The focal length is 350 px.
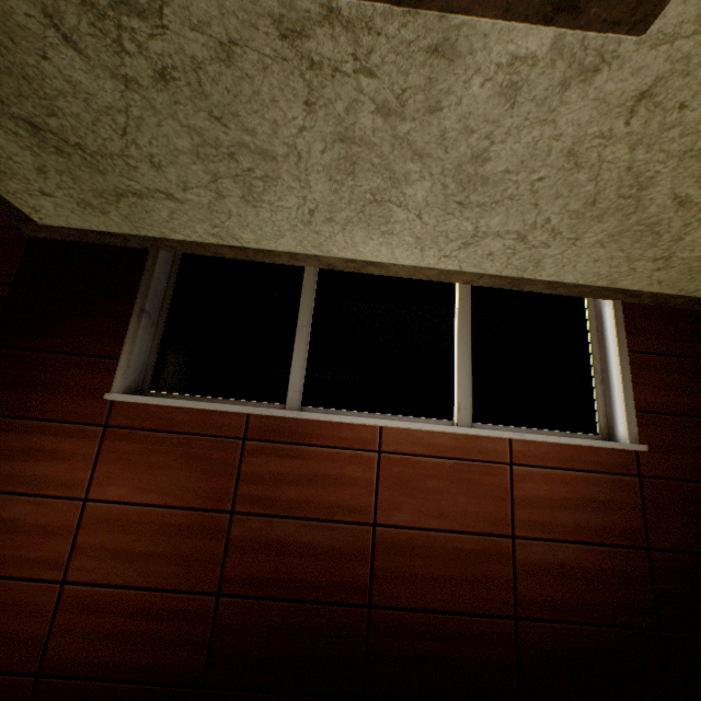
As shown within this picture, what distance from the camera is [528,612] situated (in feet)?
7.85

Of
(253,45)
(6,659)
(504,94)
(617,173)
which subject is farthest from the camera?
(6,659)

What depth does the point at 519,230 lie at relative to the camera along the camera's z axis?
2.26 m

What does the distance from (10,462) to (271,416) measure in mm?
1808

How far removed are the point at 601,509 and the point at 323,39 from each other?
3.32 meters

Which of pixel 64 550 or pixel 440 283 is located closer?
pixel 64 550

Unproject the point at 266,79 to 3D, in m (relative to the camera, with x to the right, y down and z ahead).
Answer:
(-0.35, -1.13, 1.46)

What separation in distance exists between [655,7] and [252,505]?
3064 millimetres

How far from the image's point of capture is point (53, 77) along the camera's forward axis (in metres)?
1.54

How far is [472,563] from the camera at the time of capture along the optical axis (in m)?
2.45

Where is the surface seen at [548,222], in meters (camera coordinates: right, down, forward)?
(1.22, -0.79, 2.16)

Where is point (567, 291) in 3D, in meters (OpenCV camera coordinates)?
(1.85, -0.50, 2.98)

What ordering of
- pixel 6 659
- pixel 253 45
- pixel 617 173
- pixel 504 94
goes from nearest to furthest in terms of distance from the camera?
pixel 253 45 → pixel 504 94 → pixel 617 173 → pixel 6 659

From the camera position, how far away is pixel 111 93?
159 centimetres

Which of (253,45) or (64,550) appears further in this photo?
(64,550)

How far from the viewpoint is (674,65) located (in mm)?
1277

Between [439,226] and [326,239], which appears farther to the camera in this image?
[326,239]

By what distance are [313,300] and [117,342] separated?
1.56 m

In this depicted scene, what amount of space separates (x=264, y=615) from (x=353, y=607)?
0.58 m

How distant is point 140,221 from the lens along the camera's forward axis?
255cm

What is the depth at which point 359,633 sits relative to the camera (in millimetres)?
2303

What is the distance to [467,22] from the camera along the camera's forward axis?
1.21m

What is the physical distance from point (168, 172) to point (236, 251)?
0.84 m
